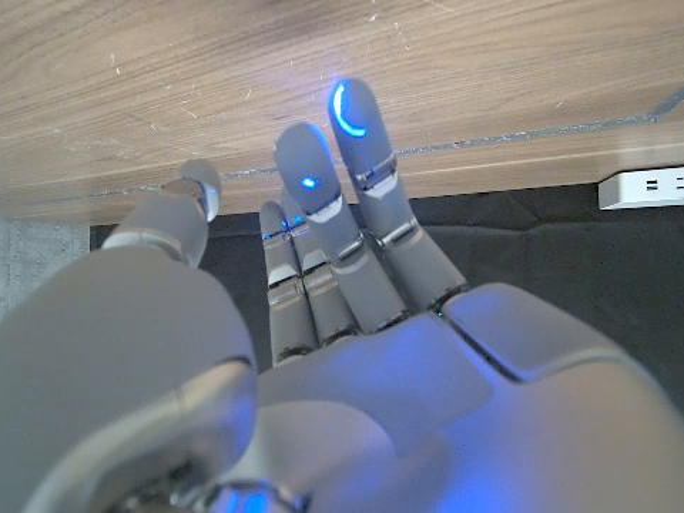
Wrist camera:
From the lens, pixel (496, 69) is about 25 cm away.
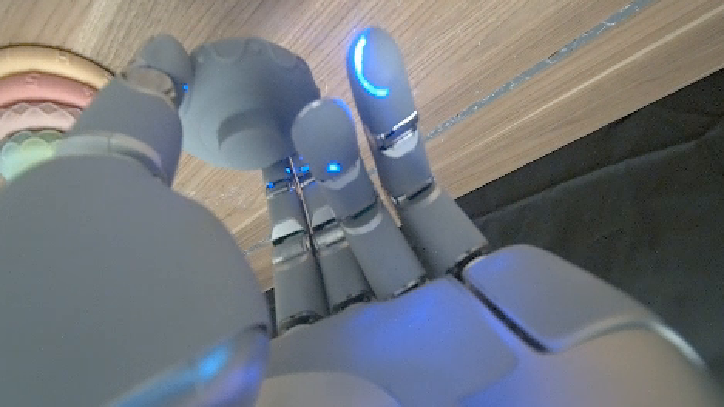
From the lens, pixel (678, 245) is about 49 cm away.
